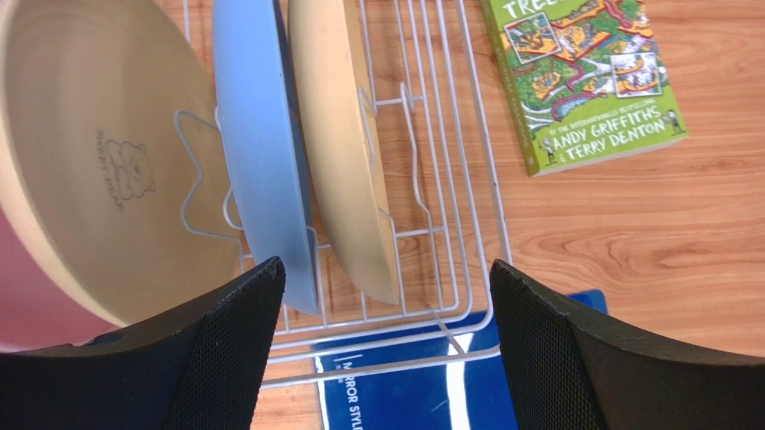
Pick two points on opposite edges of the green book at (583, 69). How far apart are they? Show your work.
True size ≈ 13.4 cm
Endpoints: (505, 92), (658, 49)
Size in the image = √((658 − 505)² + (92 − 49)²) = 159 px
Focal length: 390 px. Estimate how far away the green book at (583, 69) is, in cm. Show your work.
Distance = focal length × true size / size in the image = 390 × 13.4 / 159 = 32.9 cm
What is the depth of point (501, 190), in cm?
33.7
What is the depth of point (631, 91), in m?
0.325
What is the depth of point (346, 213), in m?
0.143
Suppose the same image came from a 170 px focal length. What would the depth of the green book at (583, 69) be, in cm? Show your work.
Distance = focal length × true size / size in the image = 170 × 13.4 / 159 = 14.3 cm
